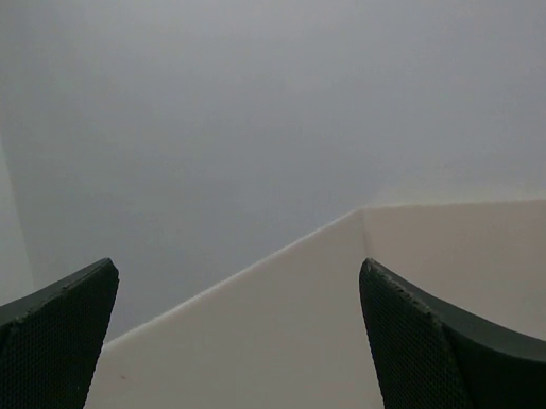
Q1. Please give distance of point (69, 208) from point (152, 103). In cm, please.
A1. Looks like 40 cm.

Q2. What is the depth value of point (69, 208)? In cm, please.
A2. I'd estimate 113 cm.

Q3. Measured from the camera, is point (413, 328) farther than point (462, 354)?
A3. yes

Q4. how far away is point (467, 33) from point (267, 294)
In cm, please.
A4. They're about 58 cm apart.

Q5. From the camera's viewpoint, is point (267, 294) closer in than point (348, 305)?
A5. yes

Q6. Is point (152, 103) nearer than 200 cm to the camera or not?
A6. yes

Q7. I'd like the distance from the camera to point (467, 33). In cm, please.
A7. 75 cm, roughly.

